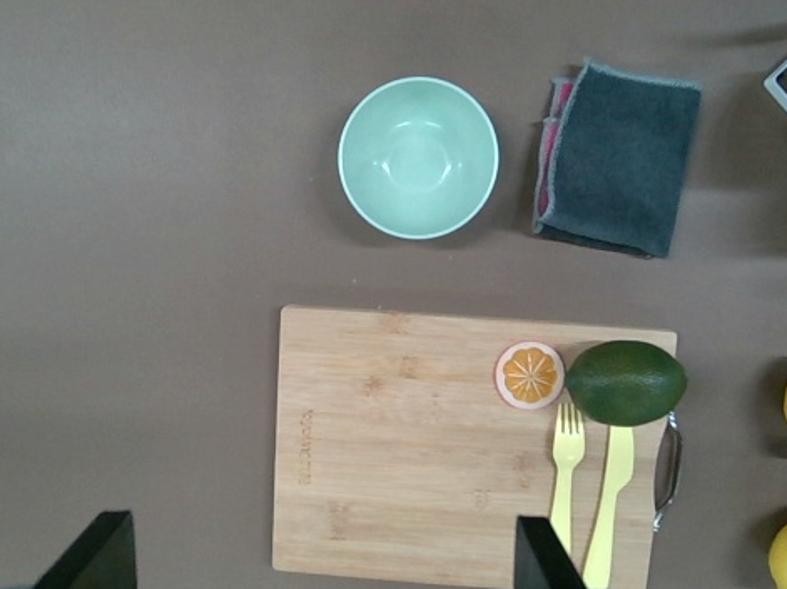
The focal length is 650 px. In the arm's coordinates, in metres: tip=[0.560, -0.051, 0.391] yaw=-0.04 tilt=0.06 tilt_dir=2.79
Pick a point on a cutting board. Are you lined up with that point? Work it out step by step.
Cutting board: at (403, 446)
Going straight down, the gripper lands at: (384, 324)
Offset right in the picture ~ 0.015 m
Offset up in the picture ~ -0.105 m
Picture right, in the arm's axes = (cos(yaw), sin(yaw)) = (cos(-0.04), sin(-0.04)) = (0.999, -0.040)
Picture up, in the arm's axes = (-sin(yaw), cos(yaw)) = (0.040, 0.999)
Move = offset right * picture right + offset up * picture up = 0.015 * (0.999, -0.040) + (-0.105) * (0.040, 0.999) = (0.011, -0.105) m
New position = tip + move = (0.560, -0.051) + (0.011, -0.105) = (0.571, -0.156) m
Distance to move = sqrt(0.011**2 + (-0.105)**2) = 0.106 m
Lined up (within 0.02 m)? 0.106 >= 0.02, so no
